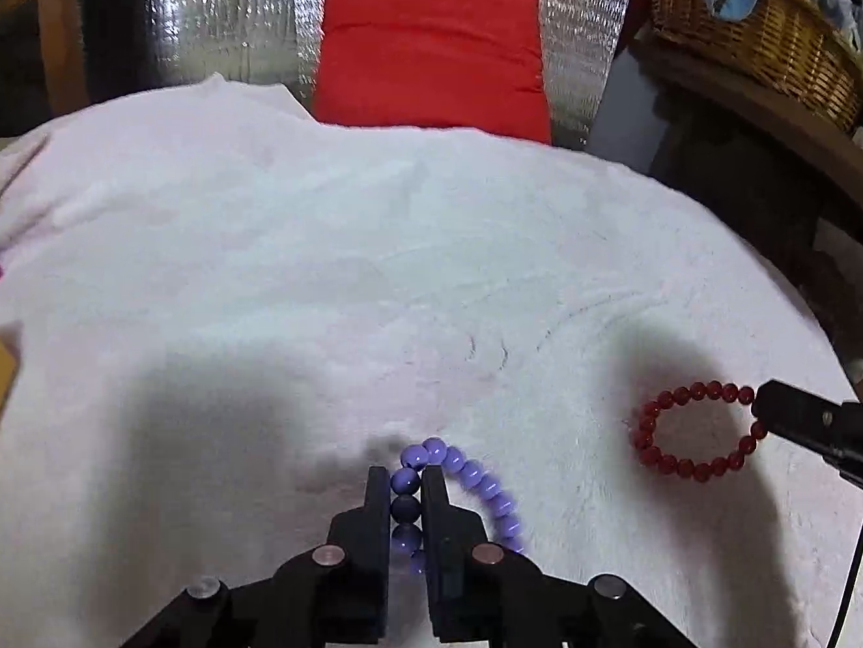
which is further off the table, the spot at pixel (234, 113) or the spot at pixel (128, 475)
The spot at pixel (234, 113).
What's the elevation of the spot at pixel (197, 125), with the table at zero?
Approximately 4.0 cm.
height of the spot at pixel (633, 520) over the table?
Approximately 0.0 cm.
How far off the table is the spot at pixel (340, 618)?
Approximately 6.2 cm.
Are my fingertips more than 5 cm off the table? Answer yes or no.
No.
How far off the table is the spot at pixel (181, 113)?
Approximately 5.5 cm.
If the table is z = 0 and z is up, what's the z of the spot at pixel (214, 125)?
Approximately 3.6 cm.
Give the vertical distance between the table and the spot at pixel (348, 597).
Approximately 6.0 cm.
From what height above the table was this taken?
Approximately 14.5 cm.
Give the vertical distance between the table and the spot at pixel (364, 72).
Approximately 5.2 cm.
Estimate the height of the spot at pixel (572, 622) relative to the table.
Approximately 6.6 cm.
